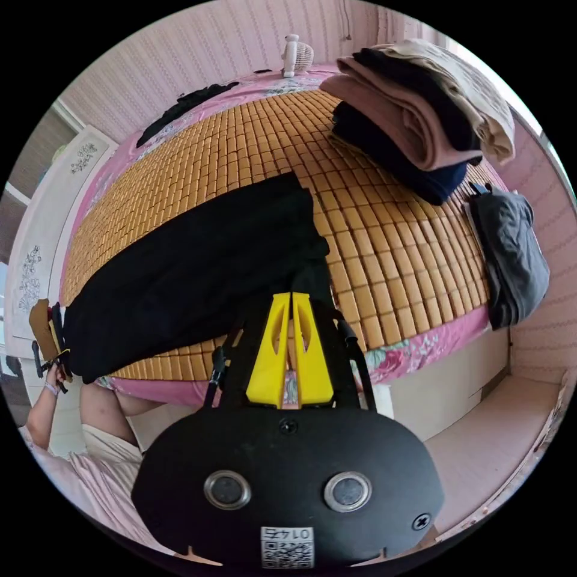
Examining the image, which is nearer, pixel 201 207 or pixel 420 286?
pixel 420 286

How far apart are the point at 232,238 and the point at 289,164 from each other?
19.6 cm

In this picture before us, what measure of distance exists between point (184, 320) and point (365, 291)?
0.925 feet

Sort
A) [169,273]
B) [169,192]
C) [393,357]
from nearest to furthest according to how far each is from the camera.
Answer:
[393,357], [169,273], [169,192]

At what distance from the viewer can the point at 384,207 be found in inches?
9.31

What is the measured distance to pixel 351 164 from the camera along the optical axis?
0.850ft

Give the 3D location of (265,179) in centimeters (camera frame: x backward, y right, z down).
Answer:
(-27.8, -4.5, -21.9)

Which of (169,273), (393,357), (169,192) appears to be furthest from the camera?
(169,192)

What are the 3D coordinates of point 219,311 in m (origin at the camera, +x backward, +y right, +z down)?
(-0.239, -0.104, 0.025)

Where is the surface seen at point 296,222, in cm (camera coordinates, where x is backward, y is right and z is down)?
(-25.0, 1.2, -11.3)

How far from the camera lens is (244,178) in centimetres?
28.9

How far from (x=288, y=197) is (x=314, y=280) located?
0.15 m

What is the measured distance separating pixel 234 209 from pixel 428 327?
368 millimetres

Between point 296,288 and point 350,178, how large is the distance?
227mm

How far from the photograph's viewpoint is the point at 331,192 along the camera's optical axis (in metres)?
0.25

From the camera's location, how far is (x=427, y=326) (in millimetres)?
197

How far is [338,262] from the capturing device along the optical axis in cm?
23.2

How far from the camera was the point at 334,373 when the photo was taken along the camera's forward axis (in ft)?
0.21

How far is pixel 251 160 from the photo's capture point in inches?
11.75

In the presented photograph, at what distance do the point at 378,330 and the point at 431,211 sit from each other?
243 millimetres

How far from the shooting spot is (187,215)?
0.935 ft

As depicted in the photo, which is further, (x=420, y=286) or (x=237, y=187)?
(x=237, y=187)
